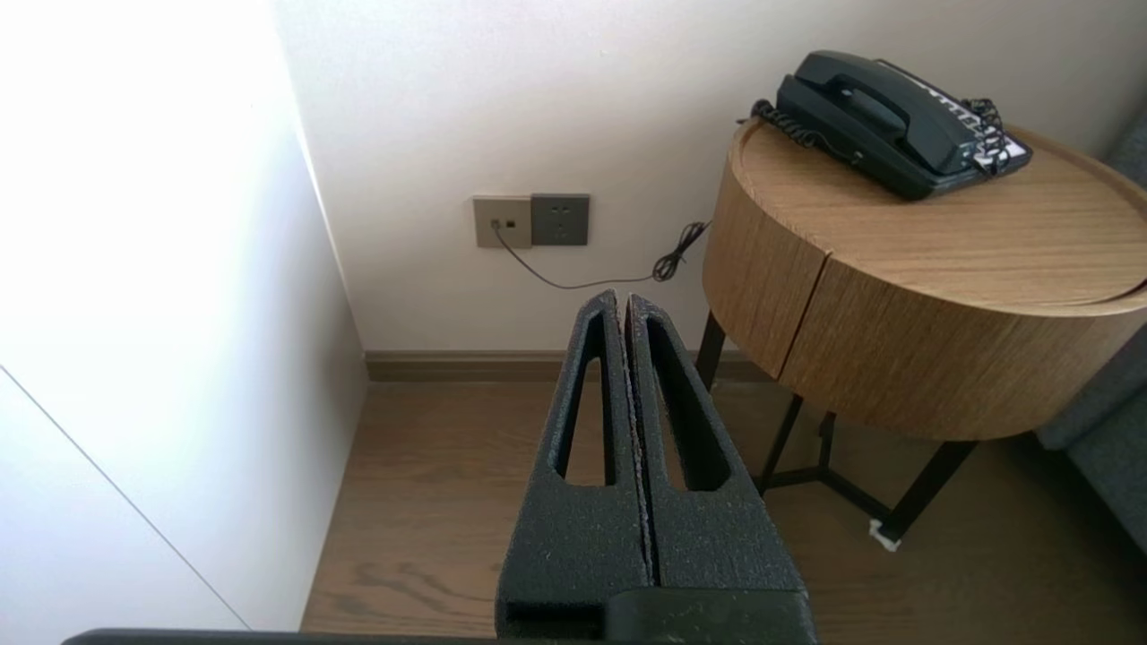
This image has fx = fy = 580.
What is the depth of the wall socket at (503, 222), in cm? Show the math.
Real size ~ 8.8 cm
Edges: (475, 222), (530, 222)
Apparent size = 530 - 475 = 55 px
Distance = focal length * real size / apparent size = 580 * 8.8 / 55 = 92.8 cm
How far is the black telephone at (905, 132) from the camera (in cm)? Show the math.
Real size ~ 24.0 cm
Edges: (780, 86), (1009, 172)
Apparent size = sqrt((1009 - 780)**2 + (172 - 86)**2) = 245 px
Distance = focal length * real size / apparent size = 580 * 24.0 / 245 = 56.8 cm
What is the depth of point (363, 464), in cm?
101.8
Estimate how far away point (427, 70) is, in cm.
76.1
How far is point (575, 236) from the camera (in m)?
0.944
